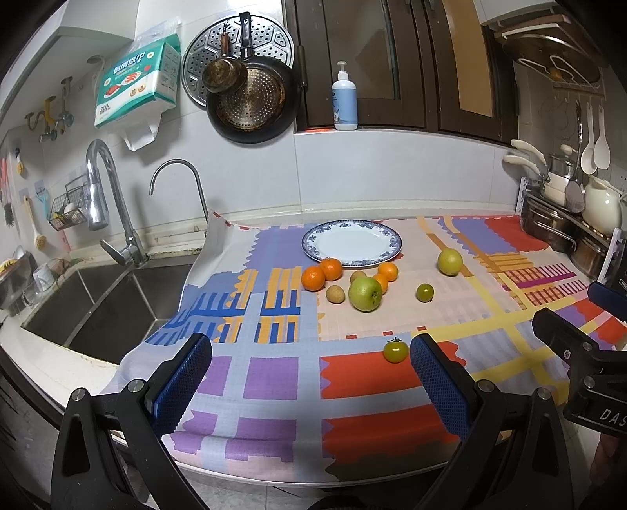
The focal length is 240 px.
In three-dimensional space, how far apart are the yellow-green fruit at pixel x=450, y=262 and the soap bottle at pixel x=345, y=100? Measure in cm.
43.1
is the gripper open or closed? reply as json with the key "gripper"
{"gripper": "open"}
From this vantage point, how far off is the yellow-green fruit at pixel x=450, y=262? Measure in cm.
37.9
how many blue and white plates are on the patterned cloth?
just one
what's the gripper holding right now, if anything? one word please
nothing
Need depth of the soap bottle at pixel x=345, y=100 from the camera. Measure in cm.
47.2
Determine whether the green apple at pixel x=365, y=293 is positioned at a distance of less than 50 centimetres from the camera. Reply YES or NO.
YES.
